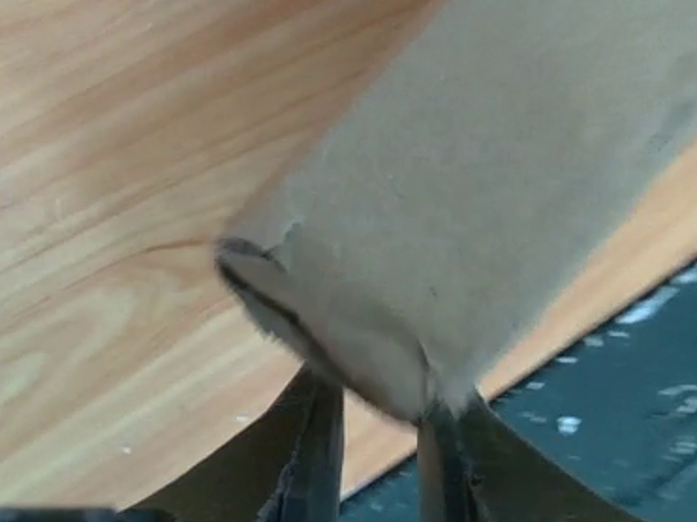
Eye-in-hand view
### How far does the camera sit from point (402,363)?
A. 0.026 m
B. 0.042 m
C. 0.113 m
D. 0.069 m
C

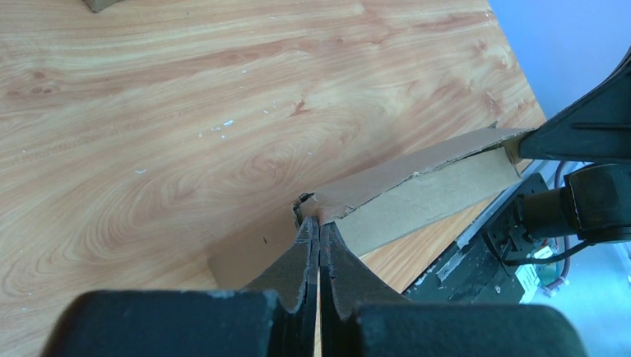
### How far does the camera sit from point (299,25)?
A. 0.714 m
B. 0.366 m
B

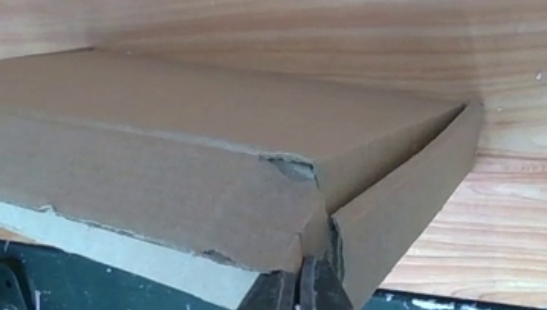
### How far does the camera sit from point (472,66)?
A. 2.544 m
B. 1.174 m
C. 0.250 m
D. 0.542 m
C

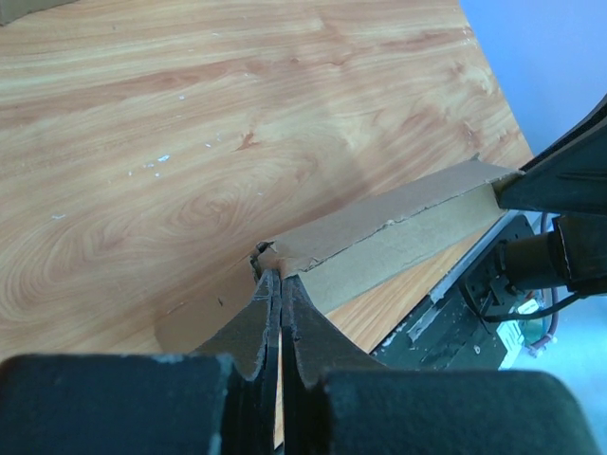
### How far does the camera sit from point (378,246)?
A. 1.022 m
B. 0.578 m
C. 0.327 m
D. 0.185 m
D

